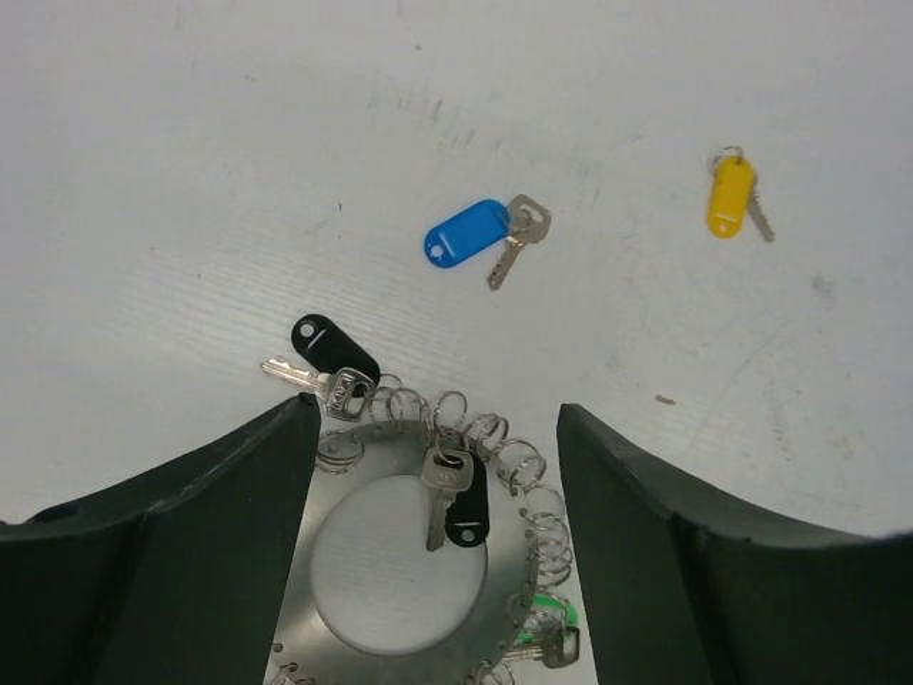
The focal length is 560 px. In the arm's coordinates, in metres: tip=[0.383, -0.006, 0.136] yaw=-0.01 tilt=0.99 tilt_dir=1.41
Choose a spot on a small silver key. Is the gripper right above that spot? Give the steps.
Small silver key: at (334, 388)
Where the gripper would land: (384, 406)
Error right in the image ~ -0.024 m
Error up in the image ~ 0.008 m
Image right, in the arm's axes = (cos(yaw), sin(yaw)) = (cos(-0.01), sin(-0.01)) = (1.000, -0.010)
Image up, in the arm's axes = (-sin(yaw), cos(yaw)) = (0.010, 1.000)
Move = error right * image right + error up * image up = -0.024 * (1.000, -0.010) + 0.008 * (0.010, 1.000) = (-0.024, 0.008) m
Goal = tip + move = (0.383, -0.006) + (-0.024, 0.008) = (0.359, 0.002) m
Distance to move = sqrt((-0.024)**2 + 0.008**2) = 0.025 m
Lined up (within 0.02 m)? 0.025 >= 0.02, so no
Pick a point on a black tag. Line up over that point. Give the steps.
Black tag: at (318, 338)
Where the gripper would land: (384, 406)
Error right in the image ~ -0.032 m
Error up in the image ~ 0.032 m
Image right, in the arm's axes = (cos(yaw), sin(yaw)) = (cos(-0.01), sin(-0.01)) = (1.000, -0.010)
Image up, in the arm's axes = (-sin(yaw), cos(yaw)) = (0.010, 1.000)
Move = error right * image right + error up * image up = -0.032 * (1.000, -0.010) + 0.032 * (0.010, 1.000) = (-0.032, 0.032) m
Goal = tip + move = (0.383, -0.006) + (-0.032, 0.032) = (0.351, 0.026) m
Distance to move = sqrt((-0.032)**2 + 0.032**2) = 0.045 m
Lined up already (within 0.02 m)? 0.045 >= 0.02, so no
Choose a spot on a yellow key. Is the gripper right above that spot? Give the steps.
Yellow key: at (733, 177)
Where the gripper would land: (384, 406)
Error right in the image ~ 0.198 m
Error up in the image ~ 0.133 m
Image right, in the arm's axes = (cos(yaw), sin(yaw)) = (cos(-0.01), sin(-0.01)) = (1.000, -0.010)
Image up, in the arm's axes = (-sin(yaw), cos(yaw)) = (0.010, 1.000)
Move = error right * image right + error up * image up = 0.198 * (1.000, -0.010) + 0.133 * (0.010, 1.000) = (0.199, 0.131) m
Goal = tip + move = (0.383, -0.006) + (0.199, 0.131) = (0.582, 0.125) m
Distance to move = sqrt(0.199**2 + 0.131**2) = 0.238 m
Lined up (within 0.02 m)? 0.238 >= 0.02, so no
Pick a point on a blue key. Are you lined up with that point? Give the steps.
Blue key: at (471, 231)
Where the gripper would land: (384, 406)
Error right in the image ~ 0.041 m
Error up in the image ~ 0.088 m
Image right, in the arm's axes = (cos(yaw), sin(yaw)) = (cos(-0.01), sin(-0.01)) = (1.000, -0.010)
Image up, in the arm's axes = (-sin(yaw), cos(yaw)) = (0.010, 1.000)
Move = error right * image right + error up * image up = 0.041 * (1.000, -0.010) + 0.088 * (0.010, 1.000) = (0.042, 0.088) m
Goal = tip + move = (0.383, -0.006) + (0.042, 0.088) = (0.425, 0.082) m
Distance to move = sqrt(0.042**2 + 0.088**2) = 0.098 m
Lined up (within 0.02 m)? 0.098 >= 0.02, so no
